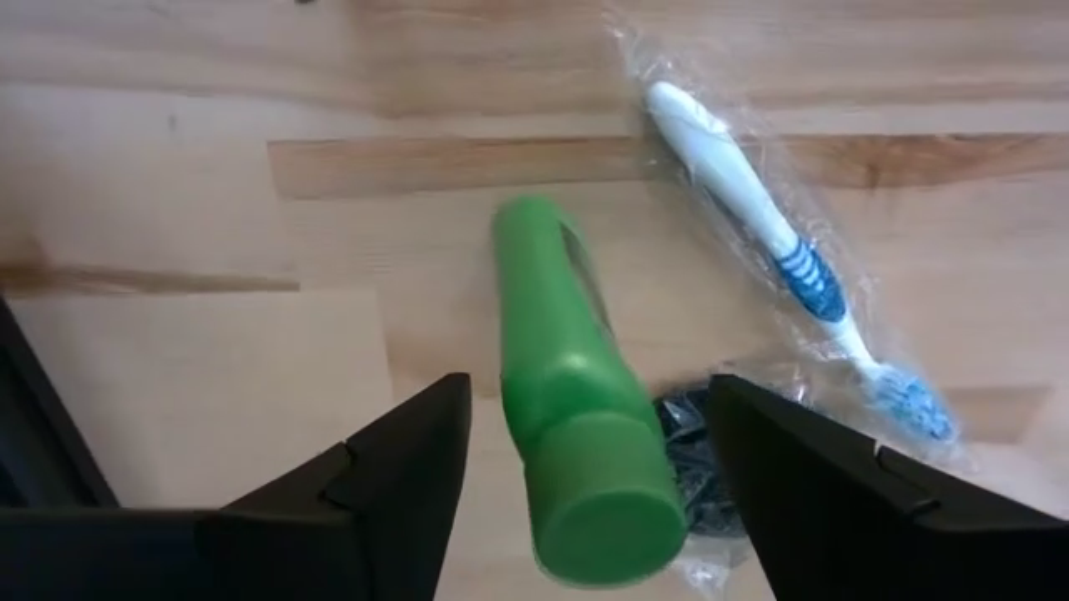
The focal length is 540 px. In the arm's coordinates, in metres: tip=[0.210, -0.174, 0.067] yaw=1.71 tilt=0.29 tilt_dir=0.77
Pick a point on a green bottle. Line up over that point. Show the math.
Green bottle: at (585, 428)
Spot straight below the gripper: (587, 399)
Gap right in the picture ~ -0.007 m
Gap up in the picture ~ 0.019 m (as if seen from straight overhead; perspective puts the point's pixel below the landing spot)
Picture right, in the arm's axes = (cos(yaw), sin(yaw)) = (cos(1.71), sin(1.71)) = (-0.139, 0.990)
Picture up, in the arm's axes = (-sin(yaw), cos(yaw)) = (-0.990, -0.139)
Move = gap right * picture right + gap up * picture up = -0.007 * (-0.139, 0.990) + 0.019 * (-0.990, -0.139) = (-0.018, -0.010) m
Target = tip + move = (0.210, -0.174) + (-0.018, -0.010) = (0.192, -0.184) m
Distance to move = sqrt((-0.018)**2 + (-0.010)**2) = 0.021 m
Lined up already (within 0.02 m)? 0.021 >= 0.02, so no
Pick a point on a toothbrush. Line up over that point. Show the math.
Toothbrush: at (899, 393)
Spot straight below the gripper: (587, 399)
Gap right in the picture ~ 0.117 m
Gap up in the picture ~ -0.047 m
Picture right, in the arm's axes = (cos(yaw), sin(yaw)) = (cos(1.71), sin(1.71)) = (-0.139, 0.990)
Picture up, in the arm's axes = (-sin(yaw), cos(yaw)) = (-0.990, -0.139)
Move = gap right * picture right + gap up * picture up = 0.117 * (-0.139, 0.990) + (-0.047) * (-0.990, -0.139) = (0.030, 0.122) m
Target = tip + move = (0.210, -0.174) + (0.030, 0.122) = (0.240, -0.052) m
Distance to move = sqrt(0.030**2 + 0.122**2) = 0.126 m
Lined up already (within 0.02 m)? 0.126 >= 0.02, so no
